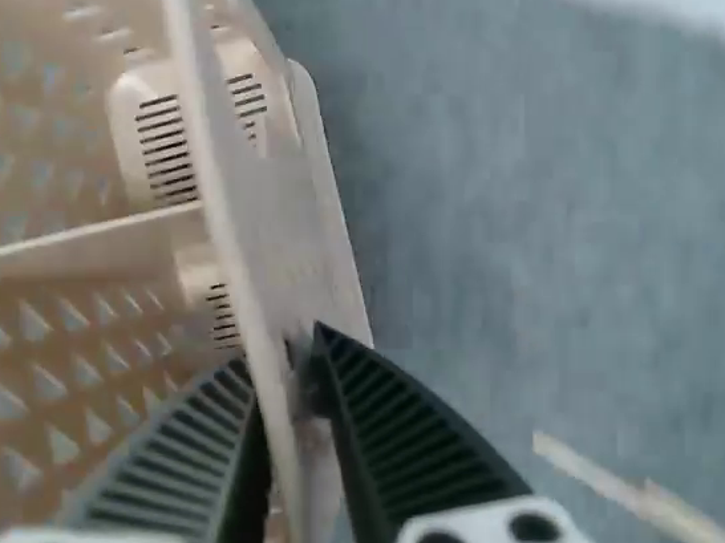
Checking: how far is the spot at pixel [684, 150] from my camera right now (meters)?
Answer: 0.298
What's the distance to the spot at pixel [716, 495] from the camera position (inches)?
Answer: 11.0
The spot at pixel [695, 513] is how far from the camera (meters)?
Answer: 0.277
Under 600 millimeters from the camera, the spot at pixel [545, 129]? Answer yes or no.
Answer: Yes
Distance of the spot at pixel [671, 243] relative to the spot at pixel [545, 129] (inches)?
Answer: 3.2
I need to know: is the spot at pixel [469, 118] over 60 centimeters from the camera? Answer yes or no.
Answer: No
